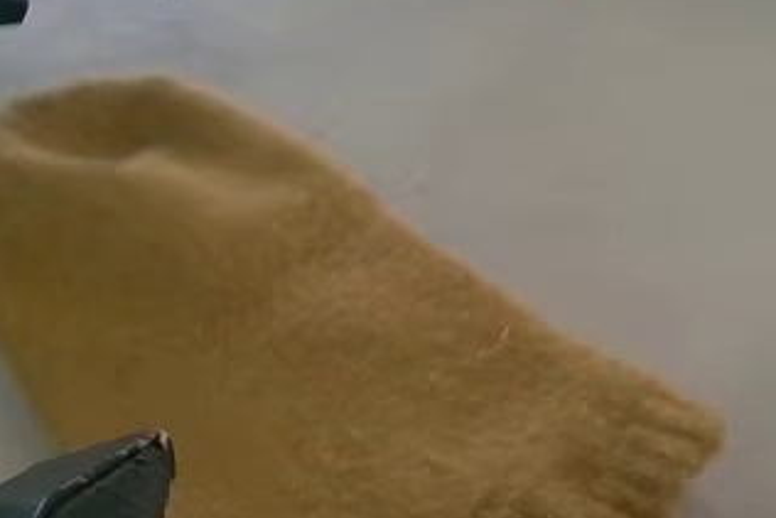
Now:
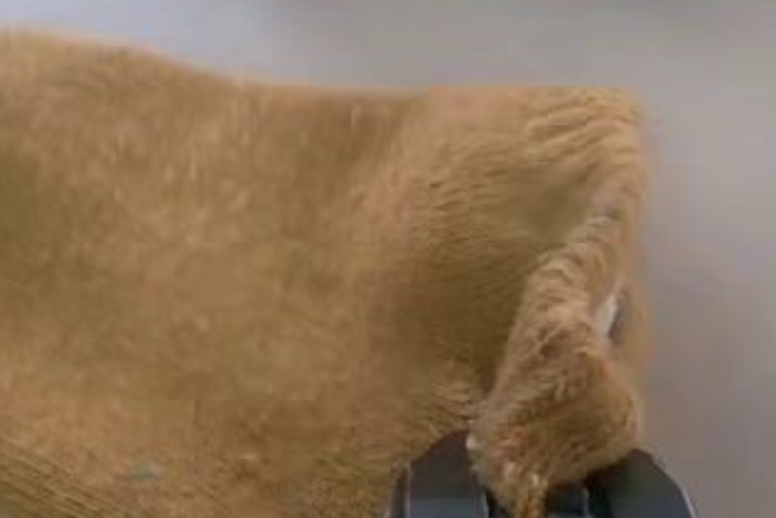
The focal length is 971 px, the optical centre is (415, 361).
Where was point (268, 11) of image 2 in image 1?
out of view
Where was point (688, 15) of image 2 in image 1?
out of view
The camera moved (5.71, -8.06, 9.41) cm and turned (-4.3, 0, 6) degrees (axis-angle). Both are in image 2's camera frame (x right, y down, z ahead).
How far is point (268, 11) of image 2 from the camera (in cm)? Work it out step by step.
In image 1: out of view, so can't triangulate
Depth by eye ≈ 16.9 cm
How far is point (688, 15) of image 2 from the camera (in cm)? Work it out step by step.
In image 1: out of view, so can't triangulate
Depth by eye ≈ 16.1 cm
